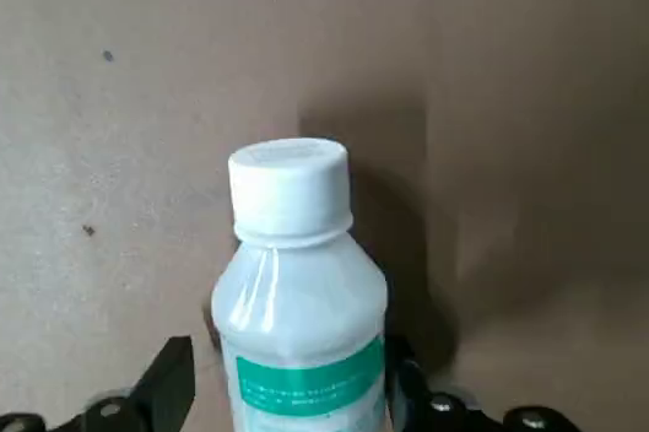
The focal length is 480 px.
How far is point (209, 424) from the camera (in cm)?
17.0
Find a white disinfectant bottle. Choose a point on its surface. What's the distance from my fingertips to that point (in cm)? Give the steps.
Where the fingertips would meet: pixel (292, 351), depth ≈ 15.6 cm
White disinfectant bottle: pixel (301, 293), depth ≈ 10.8 cm
Forward = object depth - fingertip depth = 10.8 - 15.6 = -4.8 cm
Right of the fingertips ≈ 0.5 cm
Down from the fingertips ≈ -3.0 cm
Straight-line distance = sqrt(forward^2 + right^2 + down^2) = sqrt((-4.8)^2 + 0.5^2 + (-3.0)^2) = 5.7 cm
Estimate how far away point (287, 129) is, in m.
0.133
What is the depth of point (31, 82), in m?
0.136
